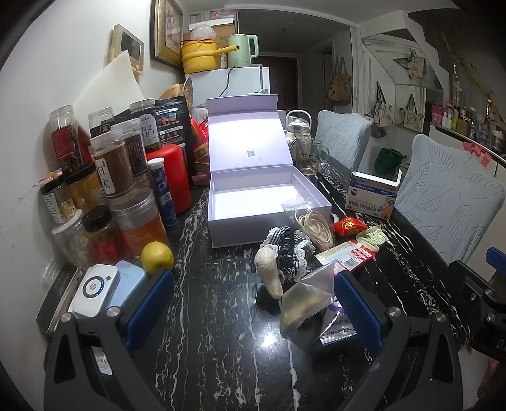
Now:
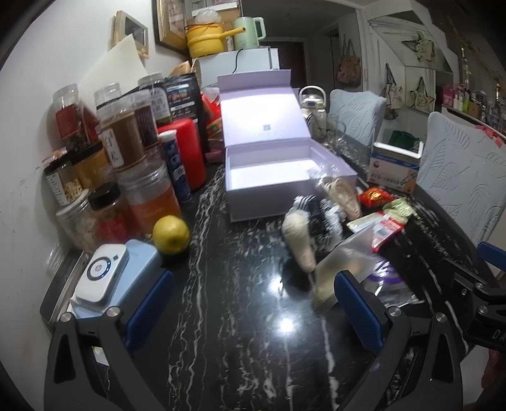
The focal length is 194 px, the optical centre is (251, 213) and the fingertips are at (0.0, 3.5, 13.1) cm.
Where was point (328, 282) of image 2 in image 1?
[294, 308]
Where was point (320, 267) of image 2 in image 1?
[286, 296]
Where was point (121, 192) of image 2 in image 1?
[113, 217]
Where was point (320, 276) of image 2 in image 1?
[286, 303]
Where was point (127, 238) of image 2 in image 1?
[118, 259]
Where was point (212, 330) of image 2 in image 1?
[193, 345]
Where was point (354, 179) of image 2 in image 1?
[329, 209]
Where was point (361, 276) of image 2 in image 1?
[320, 306]
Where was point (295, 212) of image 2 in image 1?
[267, 246]
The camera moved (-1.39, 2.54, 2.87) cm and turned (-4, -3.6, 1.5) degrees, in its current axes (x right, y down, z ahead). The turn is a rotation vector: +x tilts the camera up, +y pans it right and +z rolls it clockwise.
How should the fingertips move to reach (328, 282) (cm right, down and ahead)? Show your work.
Same point in image 1: (294, 308)
Lens distortion: too large to triangulate
Estimated depth ≈ 16.3 cm
Right of the camera ≈ 7.2 cm
Down from the camera ≈ 6.4 cm
Offset = (right, down, depth) - fingertips = (7.2, 6.4, 16.3) - (0.0, 3.5, 13.1) = (7.2, 2.9, 3.2) cm
Is that point where the fingertips would close? no
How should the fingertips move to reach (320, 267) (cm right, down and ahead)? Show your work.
Same point in image 1: (286, 296)
Lens distortion: too large to triangulate
Estimated depth ≈ 17.3 cm
Right of the camera ≈ 6.5 cm
Down from the camera ≈ 5.2 cm
Offset = (right, down, depth) - fingertips = (6.5, 5.2, 17.3) - (0.0, 3.5, 13.1) = (6.5, 1.7, 4.2) cm
Is that point where the fingertips would close? no
